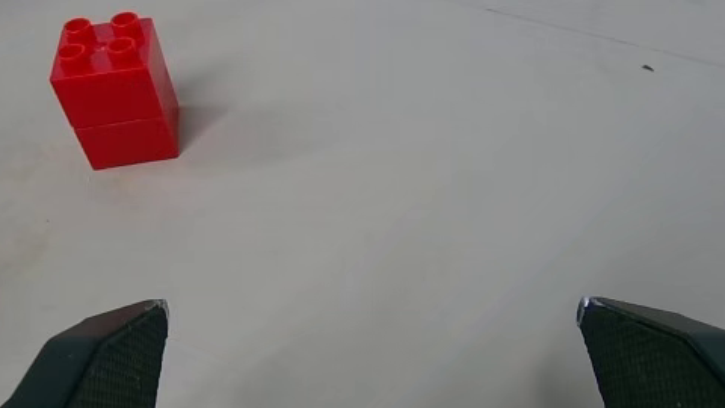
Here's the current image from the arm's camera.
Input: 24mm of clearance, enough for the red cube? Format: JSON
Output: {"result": false}
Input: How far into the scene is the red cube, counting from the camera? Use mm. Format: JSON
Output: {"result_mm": 179}
